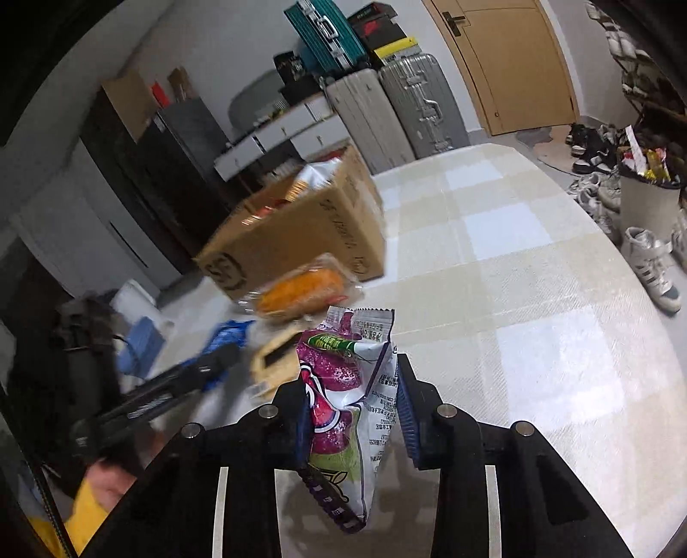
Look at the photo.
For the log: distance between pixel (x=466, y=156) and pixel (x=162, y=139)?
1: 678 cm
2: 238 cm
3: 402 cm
2
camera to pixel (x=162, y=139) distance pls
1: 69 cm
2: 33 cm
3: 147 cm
3
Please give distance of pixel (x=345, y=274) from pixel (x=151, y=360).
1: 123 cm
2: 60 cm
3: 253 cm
2
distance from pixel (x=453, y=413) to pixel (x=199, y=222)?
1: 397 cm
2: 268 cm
2
